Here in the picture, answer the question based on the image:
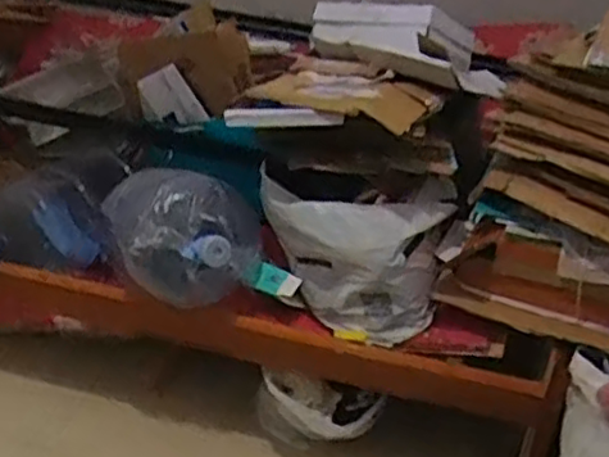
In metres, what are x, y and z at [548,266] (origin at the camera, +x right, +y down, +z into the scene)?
(0.411, 0.064, 1.339)

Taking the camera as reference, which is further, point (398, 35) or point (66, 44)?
point (66, 44)

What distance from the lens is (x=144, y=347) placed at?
5.729 ft

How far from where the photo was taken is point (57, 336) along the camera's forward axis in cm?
175.2

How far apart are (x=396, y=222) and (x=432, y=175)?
4.50 inches

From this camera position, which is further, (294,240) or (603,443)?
(294,240)

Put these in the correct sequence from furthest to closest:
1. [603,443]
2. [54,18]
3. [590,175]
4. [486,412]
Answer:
[54,18] > [486,412] > [590,175] > [603,443]

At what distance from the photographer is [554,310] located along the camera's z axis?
4.443 feet

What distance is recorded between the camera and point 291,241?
57.76 inches

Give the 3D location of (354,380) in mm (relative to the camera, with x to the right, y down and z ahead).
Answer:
(94, 286, 1483)

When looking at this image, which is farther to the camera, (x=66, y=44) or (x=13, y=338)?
(x=66, y=44)

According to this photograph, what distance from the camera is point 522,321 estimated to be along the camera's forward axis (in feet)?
4.502

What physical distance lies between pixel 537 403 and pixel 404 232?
1.210ft

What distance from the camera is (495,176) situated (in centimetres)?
140.2

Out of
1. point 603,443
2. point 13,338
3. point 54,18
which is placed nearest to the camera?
point 603,443

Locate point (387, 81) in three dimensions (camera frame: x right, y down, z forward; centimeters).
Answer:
(15.1, -26.6, 142.6)

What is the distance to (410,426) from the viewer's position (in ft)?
4.992

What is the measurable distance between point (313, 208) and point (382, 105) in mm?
229

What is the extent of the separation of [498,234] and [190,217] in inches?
21.62

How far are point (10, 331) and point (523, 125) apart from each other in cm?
118.5

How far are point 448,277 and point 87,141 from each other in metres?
0.987

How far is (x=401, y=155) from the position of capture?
133.1 cm

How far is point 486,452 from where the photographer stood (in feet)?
4.953
